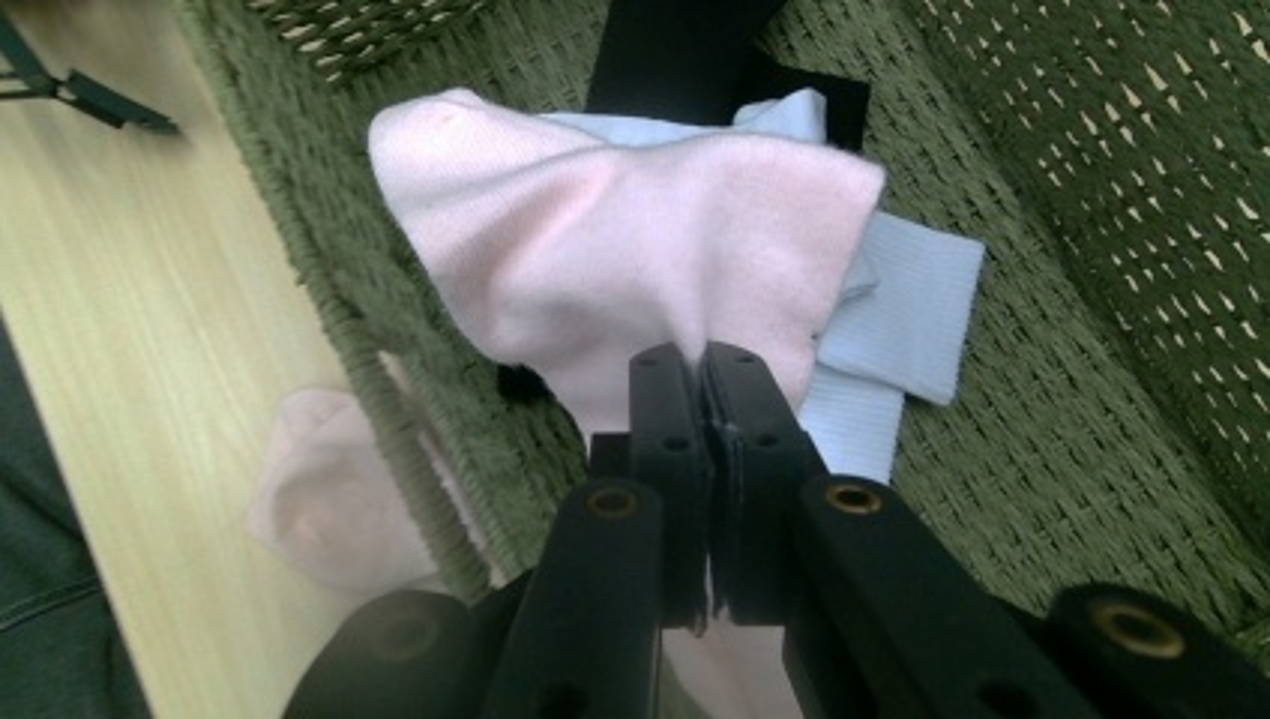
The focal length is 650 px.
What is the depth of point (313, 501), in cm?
28.3
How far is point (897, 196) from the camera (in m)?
0.276
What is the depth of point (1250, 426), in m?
0.235
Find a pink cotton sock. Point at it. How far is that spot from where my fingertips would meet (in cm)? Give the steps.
Where the fingertips would meet: at (685, 396), depth ≈ 11.2 cm
Pink cotton sock: at (606, 250), depth ≈ 11.3 cm
Forward = object depth - fingertip depth = 11.3 - 11.2 = 0.1 cm
Right of the fingertips ≈ -1.4 cm
Down from the fingertips ≈ -2.5 cm
Distance = √(forward² + right² + down²) = √(0.1² + (-1.4)² + (-2.5)²) = 2.9 cm
